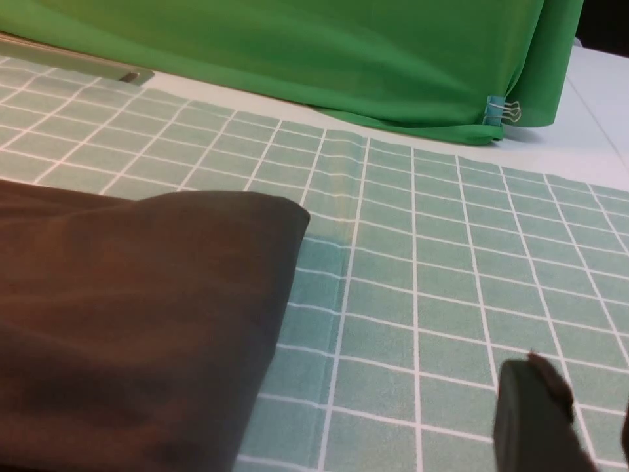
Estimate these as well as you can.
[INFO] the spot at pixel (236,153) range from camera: 55.6 cm
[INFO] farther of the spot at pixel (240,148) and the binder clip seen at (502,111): the binder clip seen at (502,111)
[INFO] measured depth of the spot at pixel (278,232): 40.2 cm
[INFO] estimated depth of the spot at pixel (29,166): 48.1 cm
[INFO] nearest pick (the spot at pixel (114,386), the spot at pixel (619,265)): the spot at pixel (114,386)
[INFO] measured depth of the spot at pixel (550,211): 55.0 cm
